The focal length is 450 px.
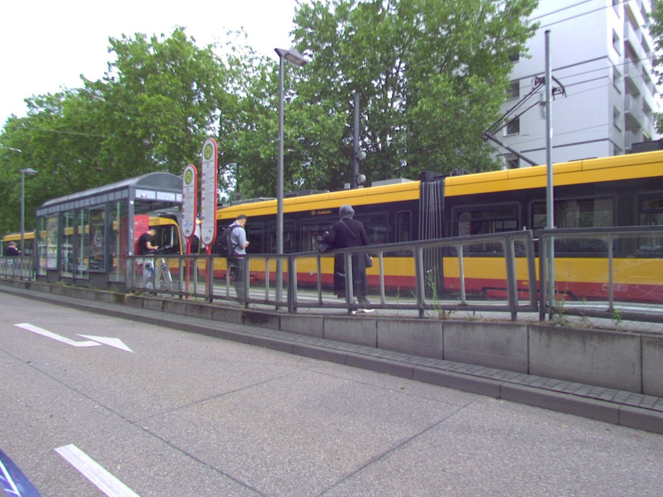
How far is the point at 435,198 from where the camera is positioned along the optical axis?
39.7ft

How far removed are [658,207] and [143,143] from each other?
122 feet

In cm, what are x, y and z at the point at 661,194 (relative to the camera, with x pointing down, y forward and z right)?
(-103, 846, 649)

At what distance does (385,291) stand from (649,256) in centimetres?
615

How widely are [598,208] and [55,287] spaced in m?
16.6

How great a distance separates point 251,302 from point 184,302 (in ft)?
7.71

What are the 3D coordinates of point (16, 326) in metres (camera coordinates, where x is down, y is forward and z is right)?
(1.60, 9.97, -6.66)

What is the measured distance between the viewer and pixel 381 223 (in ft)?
51.1

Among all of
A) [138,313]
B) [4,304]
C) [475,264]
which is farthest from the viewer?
[4,304]

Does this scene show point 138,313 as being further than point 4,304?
No

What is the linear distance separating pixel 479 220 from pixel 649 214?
5.23 meters

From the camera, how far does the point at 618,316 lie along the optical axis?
3988 mm

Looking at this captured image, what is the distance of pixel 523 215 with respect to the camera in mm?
10347

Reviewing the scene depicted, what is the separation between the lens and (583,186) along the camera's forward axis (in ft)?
31.0

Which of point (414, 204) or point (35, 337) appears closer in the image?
point (35, 337)

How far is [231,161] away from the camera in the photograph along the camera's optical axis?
120 ft

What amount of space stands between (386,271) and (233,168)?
38.1m

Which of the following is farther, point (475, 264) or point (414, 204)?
point (414, 204)

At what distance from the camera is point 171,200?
1267 cm

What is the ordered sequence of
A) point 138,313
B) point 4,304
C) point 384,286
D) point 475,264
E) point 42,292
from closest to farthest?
point 384,286, point 138,313, point 475,264, point 4,304, point 42,292

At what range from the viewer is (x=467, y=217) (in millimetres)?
13738

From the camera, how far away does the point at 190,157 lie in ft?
124

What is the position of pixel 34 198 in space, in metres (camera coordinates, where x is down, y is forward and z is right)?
(-5.14, 49.34, -31.35)
